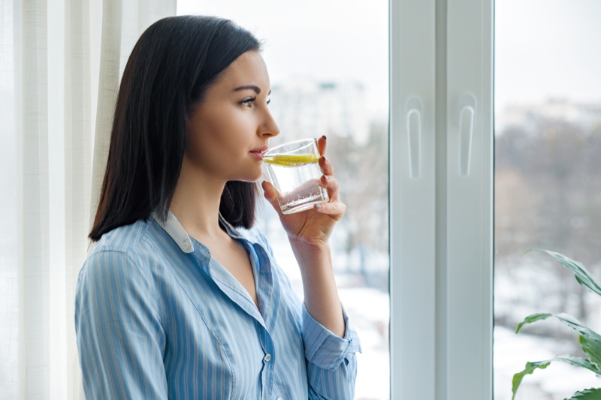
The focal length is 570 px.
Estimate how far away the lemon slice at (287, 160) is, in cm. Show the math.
Edges: (263, 160), (318, 159)
True size ≈ 9.8 cm
Size in the image = √((318 - 263)² + (160 - 159)²) = 55 px
Depth = focal length · true size / size in the image = 570 · 9.8 / 55 = 101.6 cm
